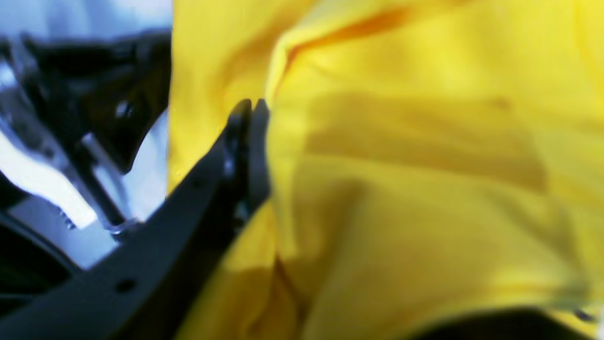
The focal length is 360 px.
Estimate depth: pixel (24, 323).
Answer:
approx. 2.0 inches
Pixel (128, 9) closer than pixel (25, 24)? (yes/no)
Answer:
yes
Can you estimate how far pixel (158, 242) is from pixel (25, 24)?
Answer:
approx. 12.2 inches
